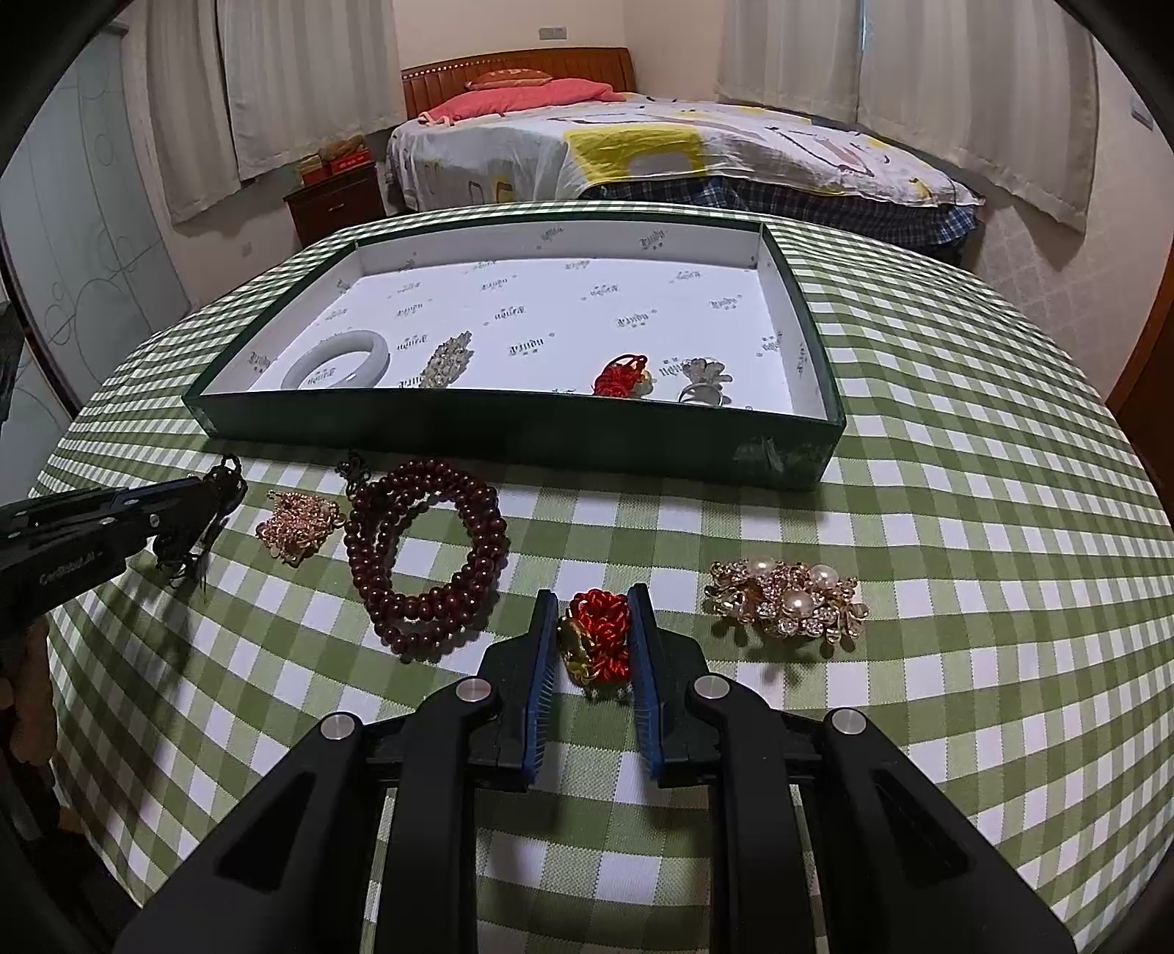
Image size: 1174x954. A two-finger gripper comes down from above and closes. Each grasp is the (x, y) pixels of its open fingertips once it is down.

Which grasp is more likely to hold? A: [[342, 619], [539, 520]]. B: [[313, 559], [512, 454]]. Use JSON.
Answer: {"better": "A", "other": "blocked"}

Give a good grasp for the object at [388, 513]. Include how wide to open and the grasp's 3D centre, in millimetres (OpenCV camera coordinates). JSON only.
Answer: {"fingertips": [[339, 522], [522, 589]], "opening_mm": 80, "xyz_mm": [-59, 21, 143]}

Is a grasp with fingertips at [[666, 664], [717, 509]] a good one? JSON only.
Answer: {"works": false, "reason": "slips"}

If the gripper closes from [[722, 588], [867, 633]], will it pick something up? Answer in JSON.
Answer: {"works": false, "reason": "slips"}

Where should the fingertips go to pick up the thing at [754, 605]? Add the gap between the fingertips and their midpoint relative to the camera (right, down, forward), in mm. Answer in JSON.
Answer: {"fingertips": [[778, 694], [797, 537]], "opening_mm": 53, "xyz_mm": [58, 35, 120]}

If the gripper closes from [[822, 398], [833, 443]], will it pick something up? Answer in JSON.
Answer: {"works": false, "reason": "misses"}

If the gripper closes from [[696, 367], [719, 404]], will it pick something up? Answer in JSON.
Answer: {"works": true}

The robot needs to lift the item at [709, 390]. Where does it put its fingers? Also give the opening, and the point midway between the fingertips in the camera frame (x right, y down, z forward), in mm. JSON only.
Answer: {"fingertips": [[696, 353], [707, 418]], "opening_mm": 46, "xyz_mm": [47, -47, 188]}

